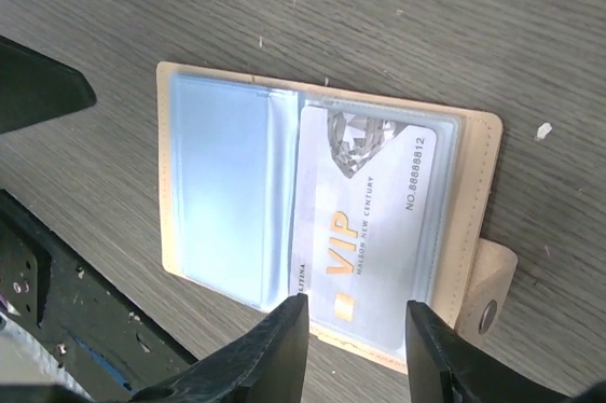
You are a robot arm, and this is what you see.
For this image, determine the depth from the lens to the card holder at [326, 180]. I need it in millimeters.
179 mm
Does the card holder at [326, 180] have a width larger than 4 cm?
Yes
